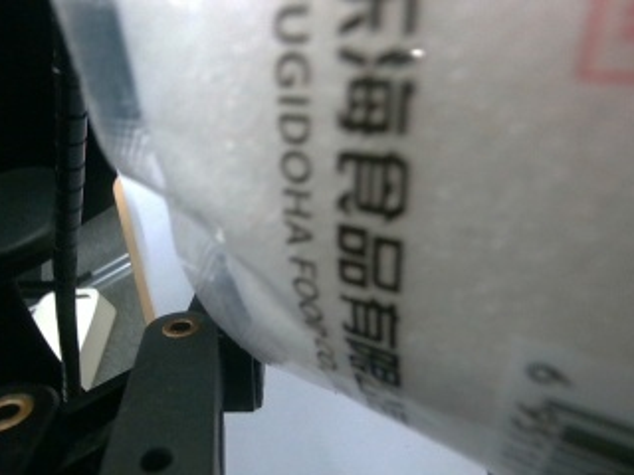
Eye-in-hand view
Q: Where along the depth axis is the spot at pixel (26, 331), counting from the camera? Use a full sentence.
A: The distance between the lens and the spot at pixel (26, 331) is 265 mm.
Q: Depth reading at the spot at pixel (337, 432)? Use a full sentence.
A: Along the camera's viewing axis, the spot at pixel (337, 432) is 184 mm out.
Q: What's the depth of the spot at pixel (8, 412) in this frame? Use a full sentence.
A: The spot at pixel (8, 412) sits 66 mm from the camera.
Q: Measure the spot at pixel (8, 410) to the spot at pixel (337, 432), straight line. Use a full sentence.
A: The spot at pixel (337, 432) lies at a distance from the spot at pixel (8, 410) of about 143 mm.
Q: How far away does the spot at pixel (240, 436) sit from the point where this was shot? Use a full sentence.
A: Relative to the camera, the spot at pixel (240, 436) sits at a depth of 195 mm.
